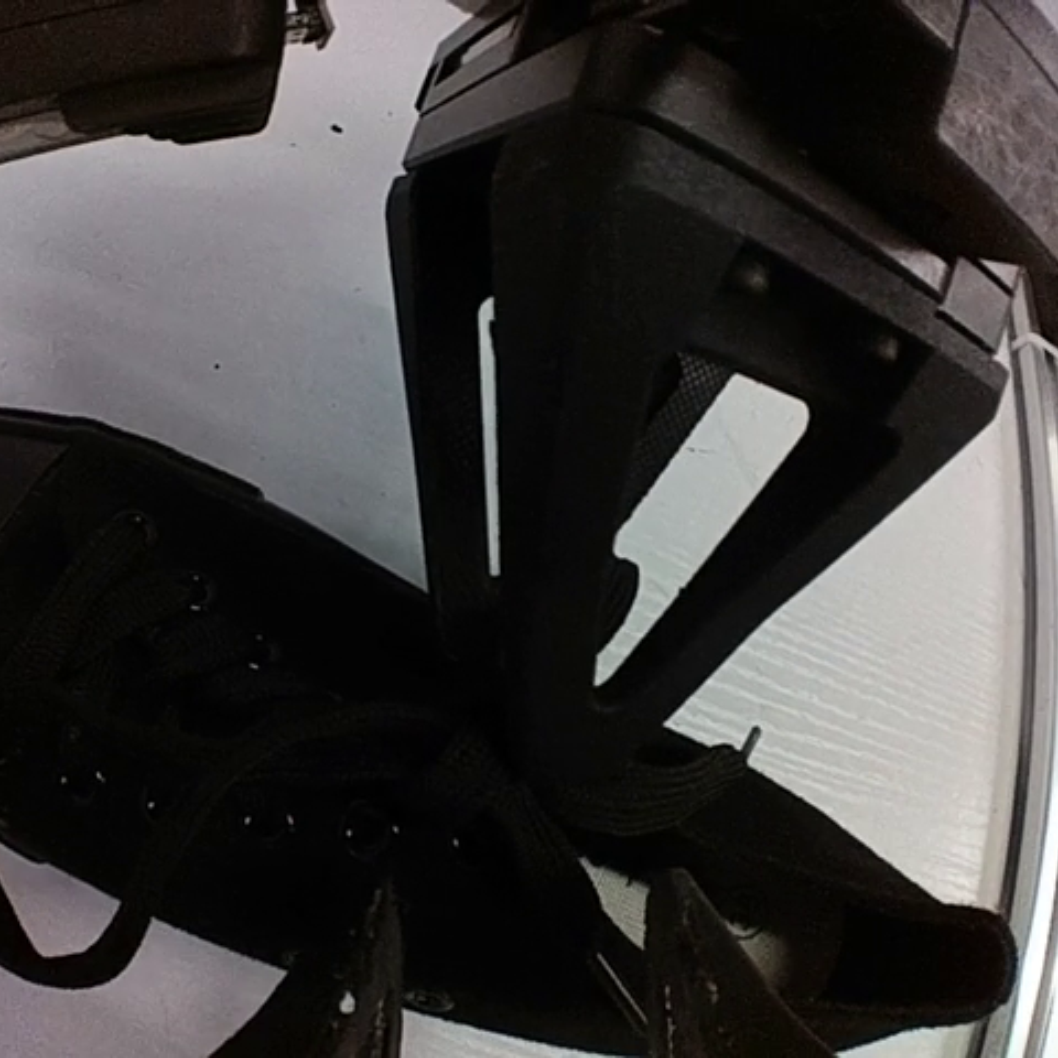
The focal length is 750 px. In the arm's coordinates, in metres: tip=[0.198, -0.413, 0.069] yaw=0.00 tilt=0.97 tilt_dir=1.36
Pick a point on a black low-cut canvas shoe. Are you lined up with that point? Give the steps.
Black low-cut canvas shoe: pixel (45, 574)
Going straight down, the gripper lands at: (521, 895)
Gap right in the image ≈ -0.083 m
Gap up in the image ≈ 0.045 m
Image right, in the arm's axes = (cos(yaw), sin(yaw)) = (cos(0.00), sin(0.00)) = (1.000, 0.000)
Image up, in the arm's axes = (-sin(yaw), cos(yaw)) = (0.000, 1.000)
Move = gap right × image right + gap up × image up = -0.083 × (1.000, 0.000) + 0.045 × (0.000, 1.000) = (-0.083, 0.045) m
Target = tip + move = (0.198, -0.413) + (-0.083, 0.045) = (0.115, -0.368) m
Length of the move = √((-0.083)² + 0.045²) = 0.094 m
Lined up (within 0.02 m)? 0.094 ≥ 0.02, so no
